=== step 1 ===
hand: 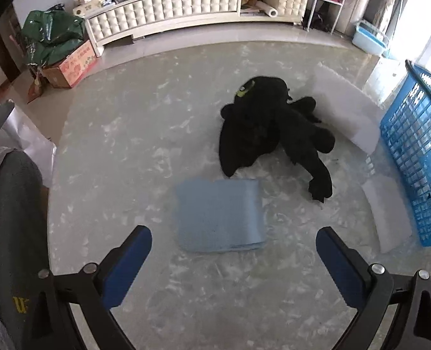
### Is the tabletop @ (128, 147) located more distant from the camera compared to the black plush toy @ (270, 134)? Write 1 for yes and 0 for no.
1

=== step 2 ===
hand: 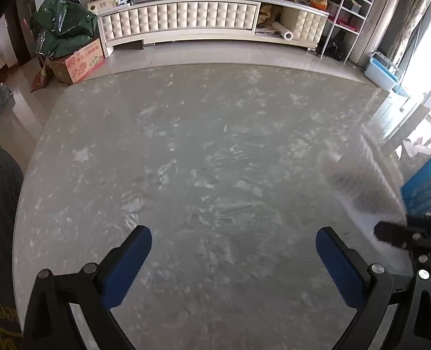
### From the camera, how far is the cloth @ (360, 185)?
7.3 inches

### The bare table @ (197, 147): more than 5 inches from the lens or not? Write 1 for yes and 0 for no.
1

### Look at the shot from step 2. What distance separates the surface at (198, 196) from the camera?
6.9 inches

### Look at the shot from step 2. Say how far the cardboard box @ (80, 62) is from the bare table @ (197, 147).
50.2 inches

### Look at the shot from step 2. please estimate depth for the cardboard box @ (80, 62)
33.9 inches

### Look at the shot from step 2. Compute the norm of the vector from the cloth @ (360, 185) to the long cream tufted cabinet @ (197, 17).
53.5 inches

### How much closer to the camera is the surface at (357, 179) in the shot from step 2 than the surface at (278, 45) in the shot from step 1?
5.1 inches

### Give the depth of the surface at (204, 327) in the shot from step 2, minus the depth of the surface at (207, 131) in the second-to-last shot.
-4.3 inches

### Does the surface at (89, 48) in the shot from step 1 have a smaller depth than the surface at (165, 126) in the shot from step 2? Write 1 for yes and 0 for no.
0

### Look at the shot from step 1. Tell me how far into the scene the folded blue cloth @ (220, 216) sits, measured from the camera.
7.4 inches

